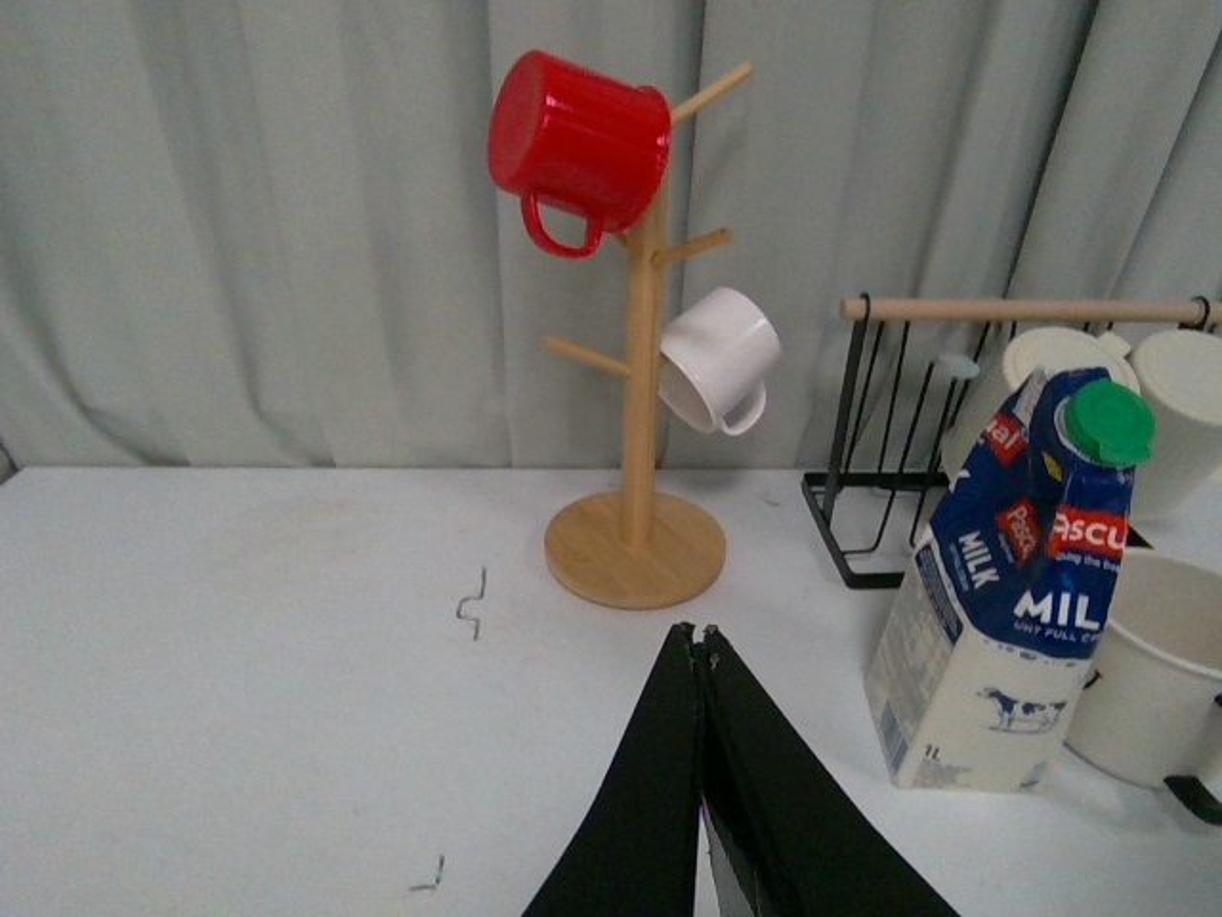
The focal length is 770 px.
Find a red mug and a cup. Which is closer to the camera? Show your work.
Red mug: pixel (579, 138), depth: about 35.6 cm
Cup: pixel (718, 348), depth: about 46.7 cm
Compare the depths: 35.6 < 46.7
Answer: red mug
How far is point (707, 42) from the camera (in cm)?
44.9
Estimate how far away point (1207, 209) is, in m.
0.504
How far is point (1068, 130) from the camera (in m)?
0.478
